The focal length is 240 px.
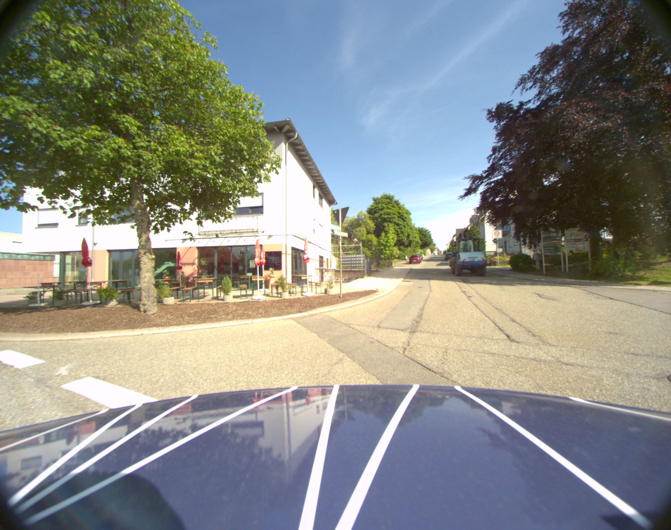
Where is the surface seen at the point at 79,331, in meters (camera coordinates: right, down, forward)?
(-6.34, 1.58, 5.80)

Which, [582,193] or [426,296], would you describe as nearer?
[426,296]

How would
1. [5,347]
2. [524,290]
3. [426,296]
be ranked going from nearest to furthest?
[5,347]
[426,296]
[524,290]

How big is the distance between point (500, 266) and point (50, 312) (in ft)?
88.9

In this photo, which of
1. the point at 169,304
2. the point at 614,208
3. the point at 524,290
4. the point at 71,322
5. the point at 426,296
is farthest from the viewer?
the point at 614,208

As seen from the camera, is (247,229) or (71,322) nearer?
(71,322)

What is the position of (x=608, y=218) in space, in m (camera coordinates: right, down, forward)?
(15.57, -2.83, 13.50)

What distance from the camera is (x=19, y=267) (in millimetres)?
22783

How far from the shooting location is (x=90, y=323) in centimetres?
618

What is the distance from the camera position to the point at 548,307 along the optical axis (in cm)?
688

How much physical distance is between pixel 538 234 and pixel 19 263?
45888mm

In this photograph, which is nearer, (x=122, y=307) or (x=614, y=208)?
(x=122, y=307)

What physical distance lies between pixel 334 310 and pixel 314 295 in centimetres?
262

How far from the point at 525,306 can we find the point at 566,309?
0.92 m

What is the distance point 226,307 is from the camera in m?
7.89

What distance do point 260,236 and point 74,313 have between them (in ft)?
24.6

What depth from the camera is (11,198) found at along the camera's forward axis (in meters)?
5.06

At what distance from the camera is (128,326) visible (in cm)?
597

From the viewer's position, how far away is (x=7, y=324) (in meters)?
6.51

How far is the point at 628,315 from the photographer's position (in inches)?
228

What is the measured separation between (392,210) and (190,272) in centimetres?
2763

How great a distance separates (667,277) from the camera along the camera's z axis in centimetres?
1091

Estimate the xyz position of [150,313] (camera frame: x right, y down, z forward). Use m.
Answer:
(-5.12, 1.27, 6.46)
